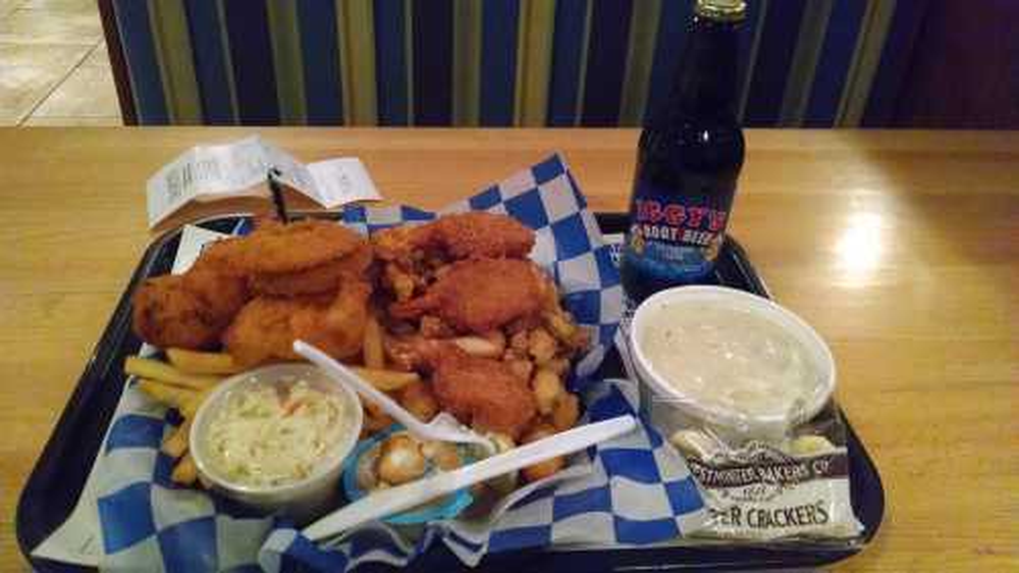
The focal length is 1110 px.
**Question:** What is the true length of the white plastic utensil at pixel 465,478, not its size in pixels? [inches]
**Answer:** 6.0in

**Question:** What is the maximum extent of the black plastic tray at pixel 109,386? [inches]
**Answer:** 15.2in

**Question:** The length of the white plastic container of chowder at pixel 728,363 is what? [inches]
**Answer:** 4.2in

